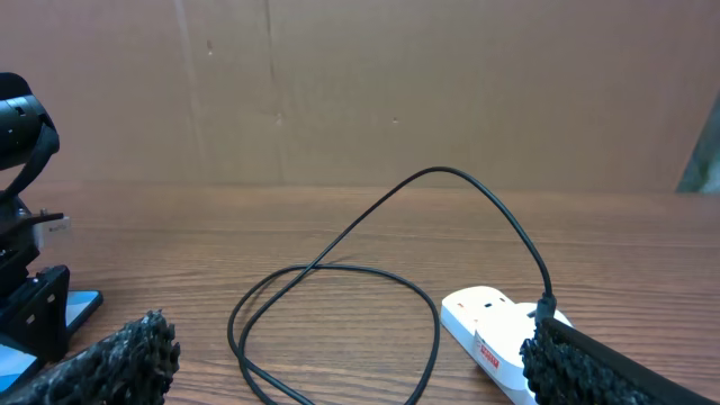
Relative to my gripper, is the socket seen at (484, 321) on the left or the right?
Right
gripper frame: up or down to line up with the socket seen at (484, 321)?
Down
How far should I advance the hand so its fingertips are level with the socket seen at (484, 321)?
14.5 cm
